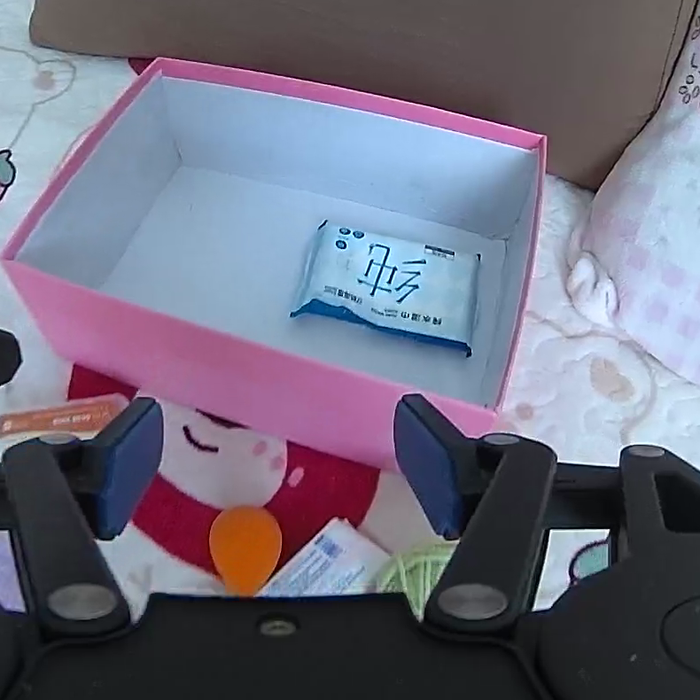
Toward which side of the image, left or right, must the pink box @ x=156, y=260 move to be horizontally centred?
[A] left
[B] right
B
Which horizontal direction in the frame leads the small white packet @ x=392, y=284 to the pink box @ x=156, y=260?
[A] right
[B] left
B
